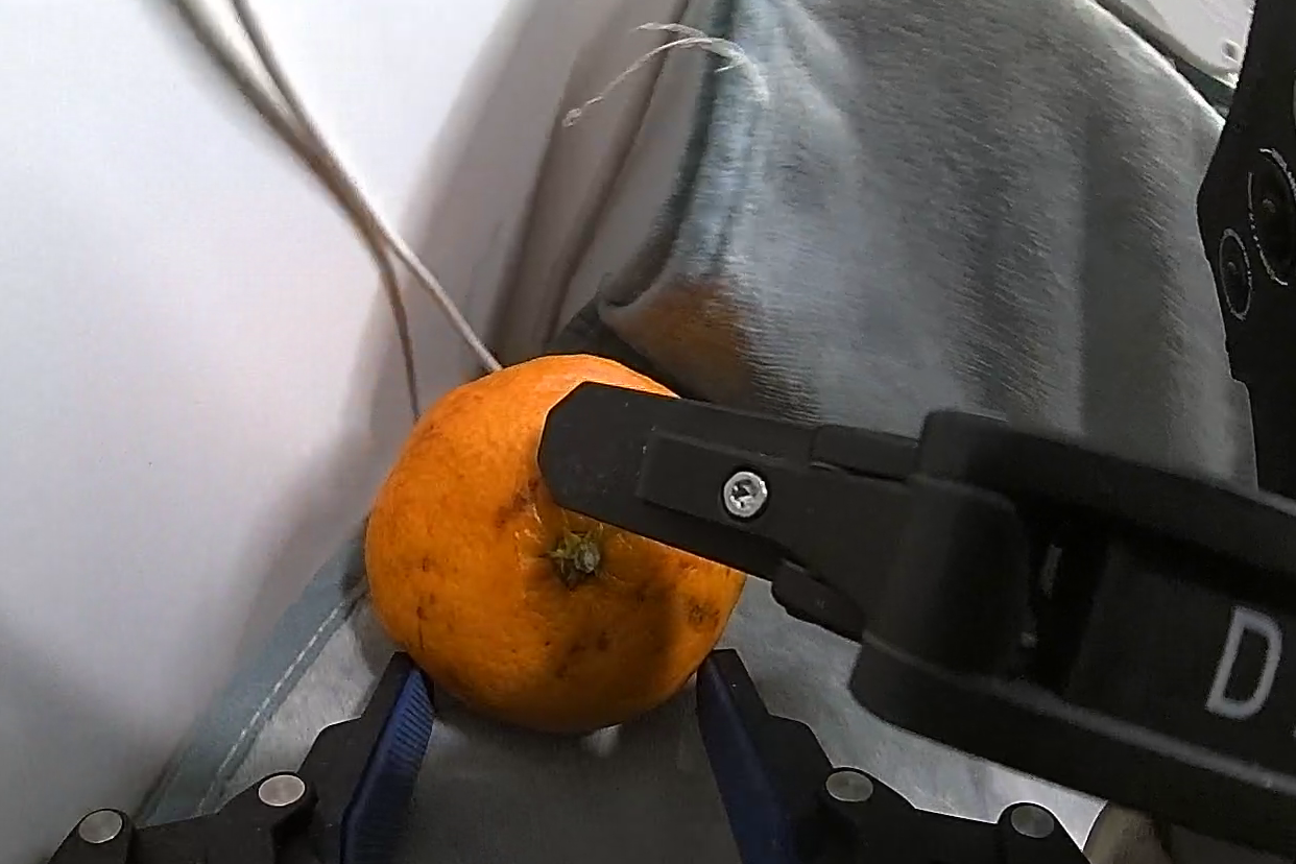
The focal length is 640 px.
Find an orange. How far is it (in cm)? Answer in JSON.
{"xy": [546, 617], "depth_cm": 10.1}
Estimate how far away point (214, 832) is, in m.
0.065
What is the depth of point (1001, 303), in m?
0.137
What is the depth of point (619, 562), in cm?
10.1
